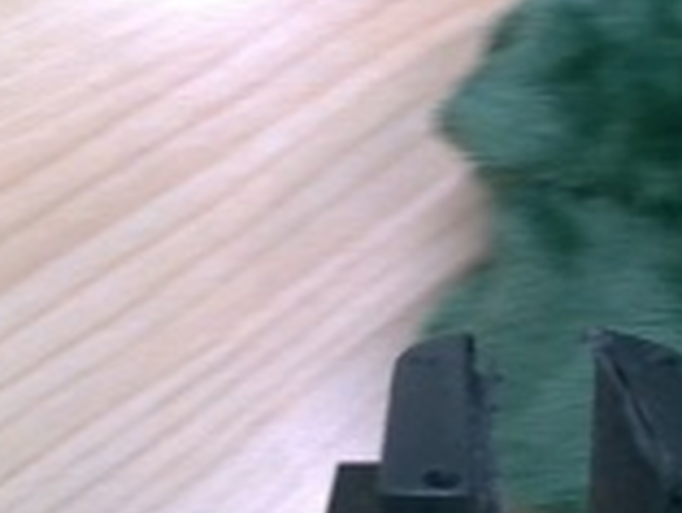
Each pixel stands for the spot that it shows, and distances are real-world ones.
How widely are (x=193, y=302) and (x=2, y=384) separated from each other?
0.04 m

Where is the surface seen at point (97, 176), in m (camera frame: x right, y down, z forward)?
(-0.050, -0.016, 0.206)

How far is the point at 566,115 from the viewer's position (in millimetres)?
143

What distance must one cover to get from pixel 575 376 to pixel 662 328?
0.01 meters

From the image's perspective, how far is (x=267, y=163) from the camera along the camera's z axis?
0.21 metres

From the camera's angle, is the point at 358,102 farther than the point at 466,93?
Yes

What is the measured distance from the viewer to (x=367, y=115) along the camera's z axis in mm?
217

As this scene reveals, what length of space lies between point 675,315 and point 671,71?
38 mm

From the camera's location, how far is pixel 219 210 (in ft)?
0.66

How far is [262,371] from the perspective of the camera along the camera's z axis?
180mm

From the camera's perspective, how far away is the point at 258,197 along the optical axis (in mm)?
203

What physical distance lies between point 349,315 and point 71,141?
72 mm

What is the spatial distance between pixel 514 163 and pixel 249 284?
6.9cm

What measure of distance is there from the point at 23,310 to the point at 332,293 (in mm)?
59

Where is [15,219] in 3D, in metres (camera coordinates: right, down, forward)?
(-0.065, -0.007, 0.199)

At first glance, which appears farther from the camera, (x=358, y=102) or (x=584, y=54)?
(x=358, y=102)

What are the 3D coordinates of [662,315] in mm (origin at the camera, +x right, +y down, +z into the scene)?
(47, 9, 135)

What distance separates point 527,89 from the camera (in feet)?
0.48

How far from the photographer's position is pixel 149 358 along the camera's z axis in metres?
0.18

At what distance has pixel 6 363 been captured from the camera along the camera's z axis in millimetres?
181
